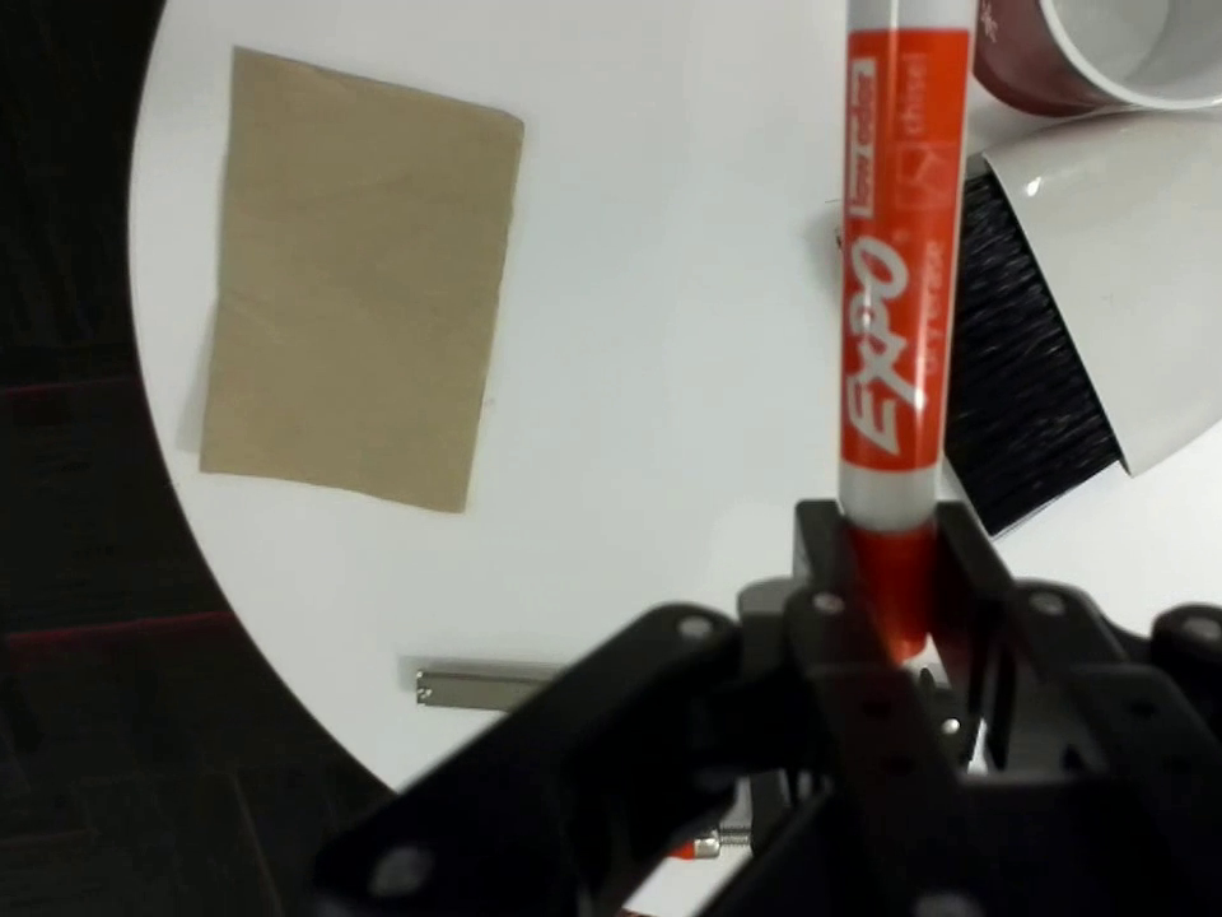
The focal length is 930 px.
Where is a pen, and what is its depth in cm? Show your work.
Pixel: (908, 291)
Opposite edges: (841, 325), (952, 332)
Size in pixels = √((952 - 841)² + (332 - 325)²) = 111 px
True size ≈ 1.7 cm
Depth = focal length × true size / size in pixels = 930 × 1.7 / 111 = 14.2 cm
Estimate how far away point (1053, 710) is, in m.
0.107
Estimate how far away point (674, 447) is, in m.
0.399
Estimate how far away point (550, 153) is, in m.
0.356
